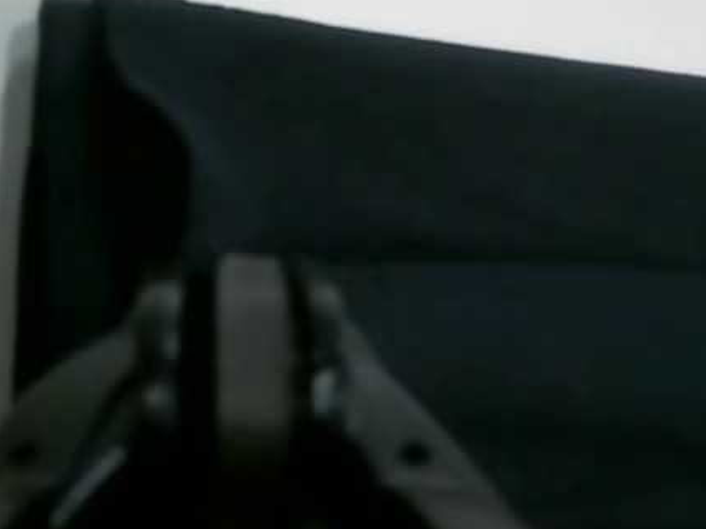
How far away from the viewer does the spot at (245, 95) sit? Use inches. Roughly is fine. roughly 7 in
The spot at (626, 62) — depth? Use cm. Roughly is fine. roughly 21 cm
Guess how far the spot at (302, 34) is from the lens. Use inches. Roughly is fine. roughly 7 in
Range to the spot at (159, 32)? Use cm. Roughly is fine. roughly 17 cm
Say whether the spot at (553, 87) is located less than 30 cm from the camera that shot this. yes
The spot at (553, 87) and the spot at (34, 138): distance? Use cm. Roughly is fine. roughly 11 cm
